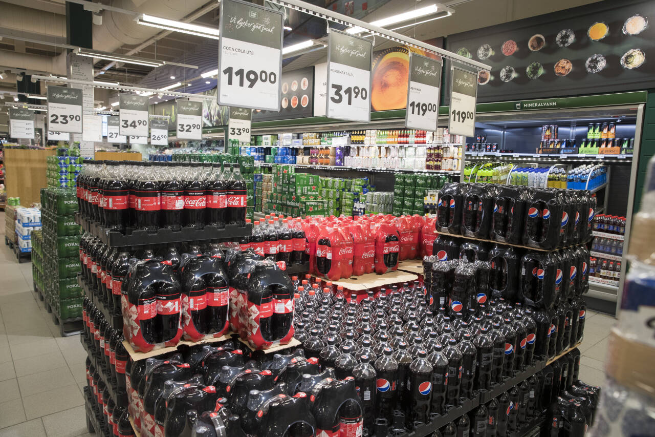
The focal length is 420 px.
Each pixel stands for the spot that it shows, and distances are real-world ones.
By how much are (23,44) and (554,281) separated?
19186 mm

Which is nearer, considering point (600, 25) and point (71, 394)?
point (71, 394)

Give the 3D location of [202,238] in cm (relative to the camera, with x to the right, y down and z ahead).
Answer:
(-78, 13, 265)

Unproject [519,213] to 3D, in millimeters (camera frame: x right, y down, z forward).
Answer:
(1523, -41, 3367)

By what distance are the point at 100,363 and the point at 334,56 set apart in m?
3.29

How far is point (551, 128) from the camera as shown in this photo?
6.91m

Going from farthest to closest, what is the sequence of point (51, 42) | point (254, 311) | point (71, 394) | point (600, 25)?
point (51, 42), point (600, 25), point (71, 394), point (254, 311)

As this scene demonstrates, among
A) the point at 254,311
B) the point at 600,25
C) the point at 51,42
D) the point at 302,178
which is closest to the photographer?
the point at 254,311

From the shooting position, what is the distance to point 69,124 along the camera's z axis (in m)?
9.06

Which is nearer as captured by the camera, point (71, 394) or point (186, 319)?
point (186, 319)

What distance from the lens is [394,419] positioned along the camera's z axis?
233 cm

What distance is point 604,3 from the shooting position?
590 centimetres

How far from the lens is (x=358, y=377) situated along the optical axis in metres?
2.14

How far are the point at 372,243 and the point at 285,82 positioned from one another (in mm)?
9014

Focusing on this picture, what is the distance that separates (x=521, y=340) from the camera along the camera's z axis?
3.03m

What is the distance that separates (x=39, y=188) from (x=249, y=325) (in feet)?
36.6

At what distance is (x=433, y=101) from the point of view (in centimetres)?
509

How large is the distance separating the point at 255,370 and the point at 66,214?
4.13 metres

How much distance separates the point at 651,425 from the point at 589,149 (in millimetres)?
6730

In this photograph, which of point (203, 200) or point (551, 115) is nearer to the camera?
point (203, 200)

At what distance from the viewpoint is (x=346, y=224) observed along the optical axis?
4312 mm

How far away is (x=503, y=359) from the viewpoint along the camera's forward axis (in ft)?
9.45

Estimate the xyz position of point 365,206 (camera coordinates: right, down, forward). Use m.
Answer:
(0.77, -0.25, 8.59)
